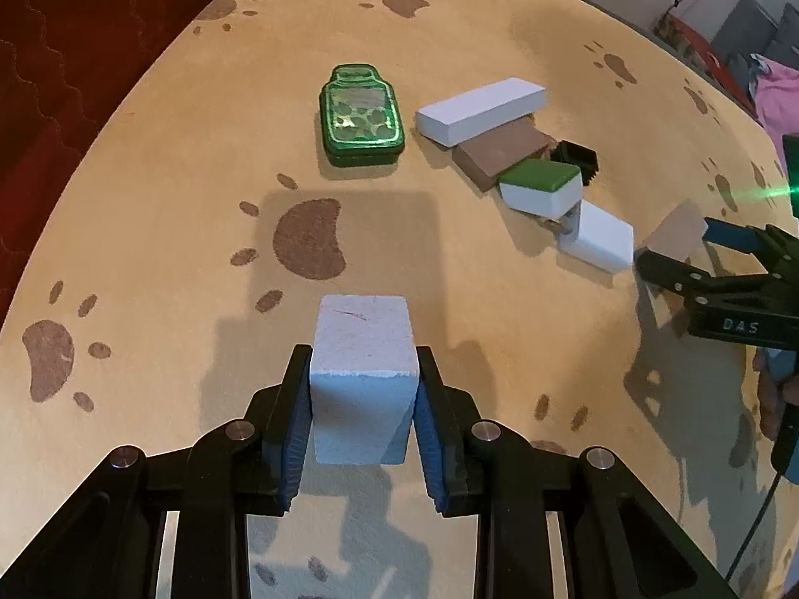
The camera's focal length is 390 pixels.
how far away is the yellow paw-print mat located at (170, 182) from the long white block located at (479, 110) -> 17.8 centimeters
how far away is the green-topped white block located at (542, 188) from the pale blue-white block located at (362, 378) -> 13.6 centimeters
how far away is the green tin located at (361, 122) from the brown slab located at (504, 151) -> 8.3 centimeters
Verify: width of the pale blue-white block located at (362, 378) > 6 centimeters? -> No
